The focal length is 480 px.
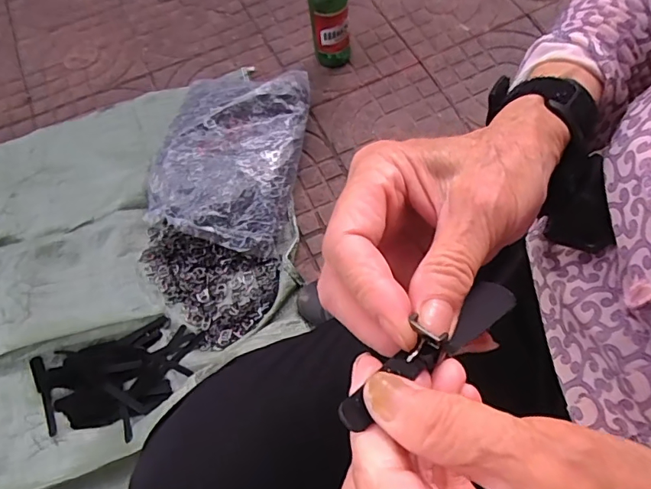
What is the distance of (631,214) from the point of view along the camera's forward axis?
23.4 cm

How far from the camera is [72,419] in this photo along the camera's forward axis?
2.191ft

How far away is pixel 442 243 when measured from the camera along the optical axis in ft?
0.627

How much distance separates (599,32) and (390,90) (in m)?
0.664

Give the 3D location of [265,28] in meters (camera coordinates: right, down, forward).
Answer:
(-0.127, -0.456, 1.023)

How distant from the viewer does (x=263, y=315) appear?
73.5cm

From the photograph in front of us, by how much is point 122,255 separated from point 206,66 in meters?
0.437

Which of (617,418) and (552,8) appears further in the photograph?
(552,8)

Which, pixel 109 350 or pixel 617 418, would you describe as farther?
pixel 109 350

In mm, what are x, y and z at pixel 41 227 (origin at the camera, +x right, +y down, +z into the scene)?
(-478, -28, 814)

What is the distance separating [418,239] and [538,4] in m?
0.979

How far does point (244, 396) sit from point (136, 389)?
43.8cm

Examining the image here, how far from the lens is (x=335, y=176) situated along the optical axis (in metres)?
0.854

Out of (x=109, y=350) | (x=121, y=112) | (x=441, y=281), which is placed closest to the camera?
(x=441, y=281)

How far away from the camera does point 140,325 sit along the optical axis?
73.3 cm

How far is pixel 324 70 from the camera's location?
37.79 inches

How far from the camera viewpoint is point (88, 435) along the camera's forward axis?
2.150 ft

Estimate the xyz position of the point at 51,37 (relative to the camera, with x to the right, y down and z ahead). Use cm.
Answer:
(-57.0, -43.1, 100.6)

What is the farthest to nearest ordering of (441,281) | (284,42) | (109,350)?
(284,42), (109,350), (441,281)

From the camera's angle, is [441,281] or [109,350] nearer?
[441,281]

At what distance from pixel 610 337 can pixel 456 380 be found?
0.112 metres

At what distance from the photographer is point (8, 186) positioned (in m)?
0.834

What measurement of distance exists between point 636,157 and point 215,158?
65.5 centimetres
